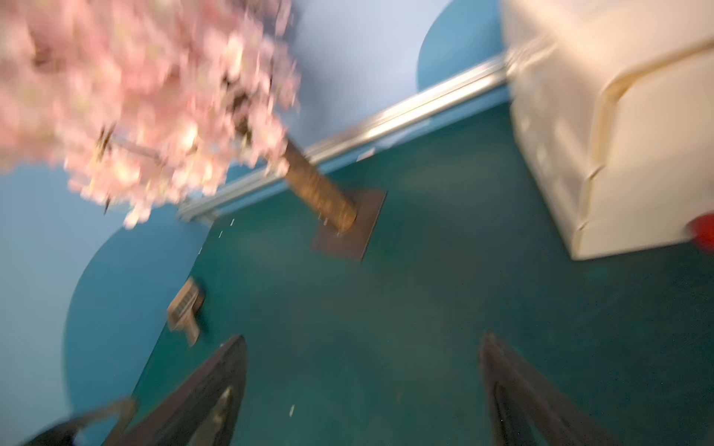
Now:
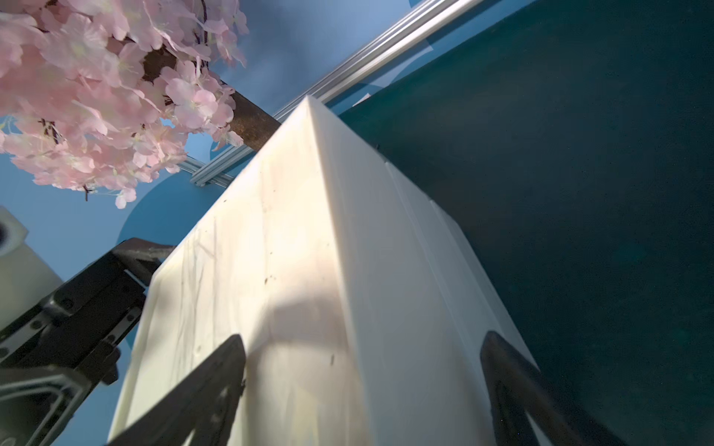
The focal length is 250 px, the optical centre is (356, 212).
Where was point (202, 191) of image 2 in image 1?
[186, 227]
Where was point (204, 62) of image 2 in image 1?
[273, 105]
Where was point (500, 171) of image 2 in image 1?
[494, 213]
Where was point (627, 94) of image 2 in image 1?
hidden
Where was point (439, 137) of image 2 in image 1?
[441, 187]
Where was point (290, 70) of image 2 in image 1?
[309, 123]
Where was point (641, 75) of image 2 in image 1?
hidden
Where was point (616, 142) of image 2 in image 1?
hidden
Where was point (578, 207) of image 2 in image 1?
[556, 239]
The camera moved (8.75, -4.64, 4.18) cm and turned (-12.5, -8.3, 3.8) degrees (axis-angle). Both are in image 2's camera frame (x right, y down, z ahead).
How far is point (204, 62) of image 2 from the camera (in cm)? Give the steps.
Same point in image 1: (273, 105)
Lens distortion: small, but non-square pixels can throw off triangulation
Depth by eye ≈ 26.8 cm
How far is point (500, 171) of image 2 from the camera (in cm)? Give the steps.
Same point in image 1: (494, 213)
Lens distortion: small
Corrected for the turn = (494, 213) rotated by (12.5, 8.3, -3.8) degrees = (549, 143)
Parallax in x = 549 - 500 = 49 px
Pixels from centre = 549 - 356 = 193 px
Depth = (focal length × move right - pixels from centre × move ahead) / parallax = (250 × 8.75 - 193 × 4.18) / 49 = (2187.5 - 806.74) / 49 = 1380.76 / 49 = 28.2 cm
